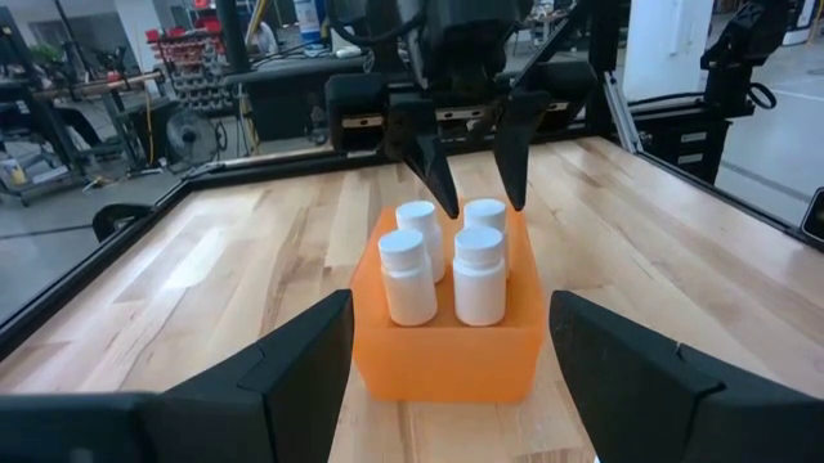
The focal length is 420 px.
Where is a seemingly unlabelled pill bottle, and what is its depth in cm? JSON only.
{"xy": [479, 270], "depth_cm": 29.5}
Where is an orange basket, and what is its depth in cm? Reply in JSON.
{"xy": [442, 360], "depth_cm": 25.2}
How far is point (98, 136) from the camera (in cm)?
335.6
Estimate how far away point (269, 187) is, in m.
0.678
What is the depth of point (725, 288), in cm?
32.6
